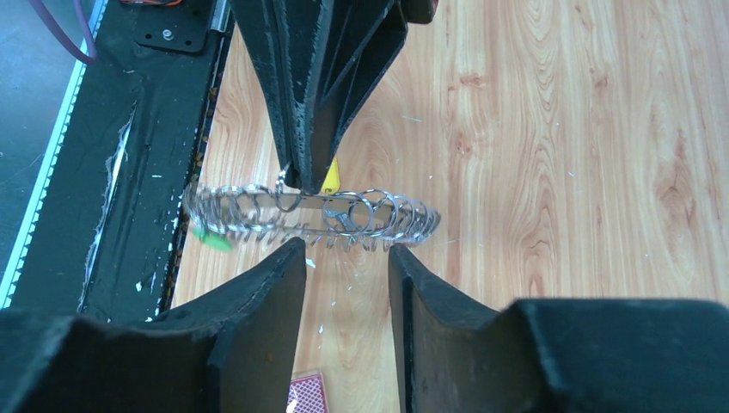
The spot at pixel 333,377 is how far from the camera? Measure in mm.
It's 337 mm away.
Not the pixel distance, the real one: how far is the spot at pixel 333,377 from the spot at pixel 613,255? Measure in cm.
It's about 33.7 cm.
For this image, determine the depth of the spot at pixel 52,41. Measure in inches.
Its depth is about 14.6 in.
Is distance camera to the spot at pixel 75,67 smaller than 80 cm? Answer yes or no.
yes
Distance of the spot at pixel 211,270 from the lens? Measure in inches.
Its depth is about 13.5 in.
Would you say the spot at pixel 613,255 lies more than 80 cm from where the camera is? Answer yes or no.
no
